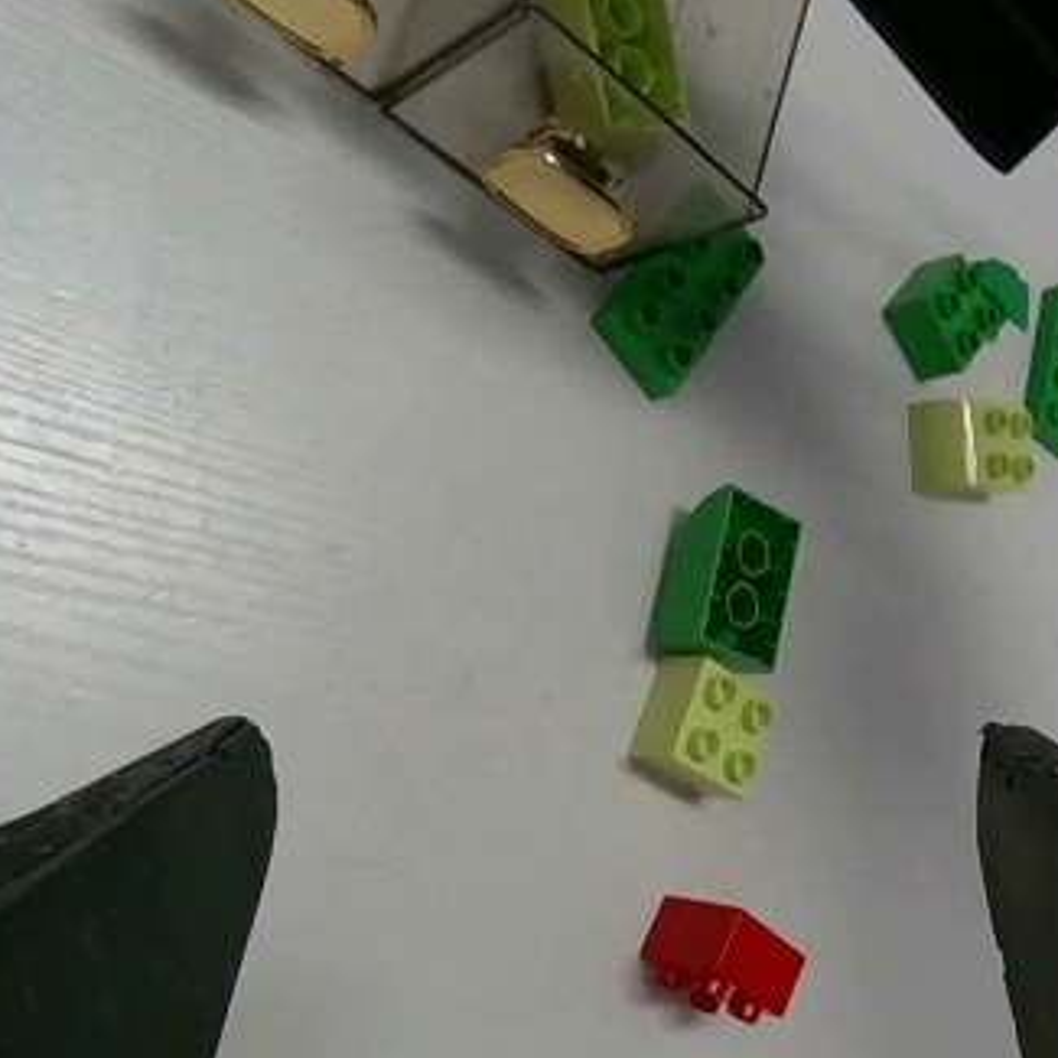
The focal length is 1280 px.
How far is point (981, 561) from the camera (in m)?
0.488
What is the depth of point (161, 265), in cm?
28.4
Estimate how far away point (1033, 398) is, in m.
0.511
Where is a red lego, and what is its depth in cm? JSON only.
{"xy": [724, 958], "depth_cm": 34.5}
